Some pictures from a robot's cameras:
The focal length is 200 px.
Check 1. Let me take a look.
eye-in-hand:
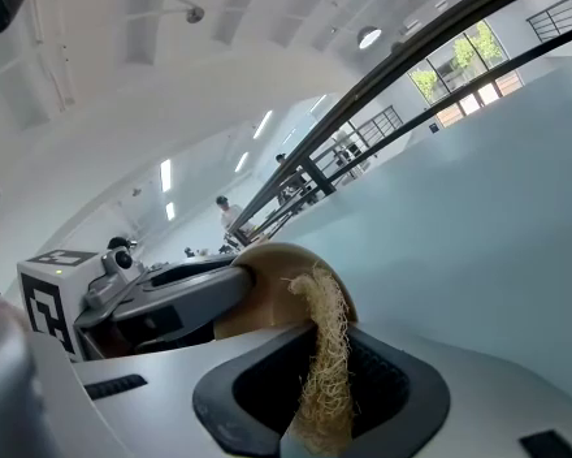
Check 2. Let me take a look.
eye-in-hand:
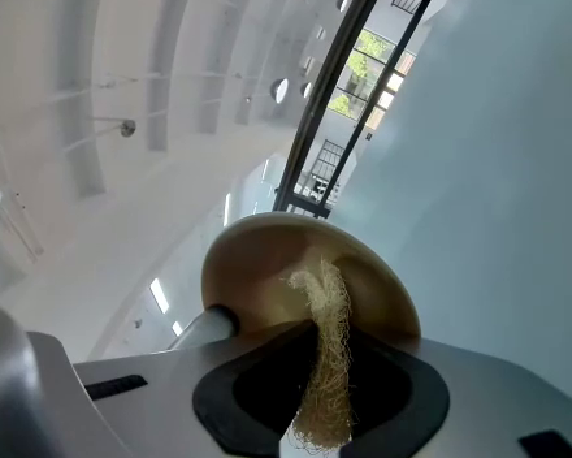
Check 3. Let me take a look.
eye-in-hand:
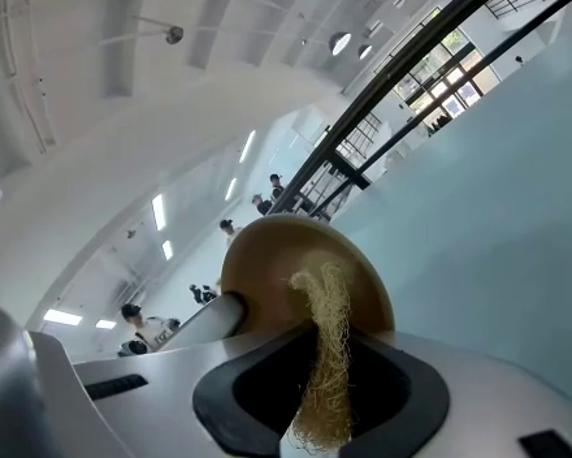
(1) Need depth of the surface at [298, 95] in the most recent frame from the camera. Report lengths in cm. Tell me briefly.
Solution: It's 452.0 cm away.
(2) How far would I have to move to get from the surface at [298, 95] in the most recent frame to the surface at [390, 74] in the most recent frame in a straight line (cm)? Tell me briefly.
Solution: My estimate is 494.0 cm.
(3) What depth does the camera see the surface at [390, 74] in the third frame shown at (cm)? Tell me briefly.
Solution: It's about 52.0 cm away.
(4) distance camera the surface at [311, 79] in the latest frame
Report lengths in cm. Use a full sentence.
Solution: The surface at [311, 79] in the latest frame sits about 480.4 cm away.
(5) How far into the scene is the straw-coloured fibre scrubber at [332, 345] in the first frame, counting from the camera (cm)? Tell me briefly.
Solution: Maybe 9.3 cm.
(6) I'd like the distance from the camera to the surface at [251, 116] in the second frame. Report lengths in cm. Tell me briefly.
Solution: Close to 515.2 cm.
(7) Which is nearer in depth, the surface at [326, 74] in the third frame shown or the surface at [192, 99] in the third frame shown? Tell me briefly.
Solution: That's the surface at [192, 99] in the third frame shown.
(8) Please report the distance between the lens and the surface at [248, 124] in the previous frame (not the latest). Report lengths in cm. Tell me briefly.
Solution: Approximately 527.0 cm.
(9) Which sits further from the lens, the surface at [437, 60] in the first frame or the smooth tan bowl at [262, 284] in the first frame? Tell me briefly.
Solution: Looks like the surface at [437, 60] in the first frame.
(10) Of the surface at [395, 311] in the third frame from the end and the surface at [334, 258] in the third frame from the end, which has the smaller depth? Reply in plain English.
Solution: The surface at [395, 311] in the third frame from the end, by the look of it.
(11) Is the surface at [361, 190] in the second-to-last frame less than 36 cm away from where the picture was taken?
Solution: Nope
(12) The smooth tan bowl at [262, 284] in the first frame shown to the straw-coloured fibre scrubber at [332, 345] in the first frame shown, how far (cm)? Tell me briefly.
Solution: Looks like 6.8 cm.
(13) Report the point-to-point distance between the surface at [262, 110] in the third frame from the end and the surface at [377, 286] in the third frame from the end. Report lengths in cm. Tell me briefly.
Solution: I get 406.8 cm.
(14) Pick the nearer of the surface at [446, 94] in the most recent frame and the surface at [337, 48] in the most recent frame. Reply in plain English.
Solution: The surface at [446, 94] in the most recent frame, it seems.
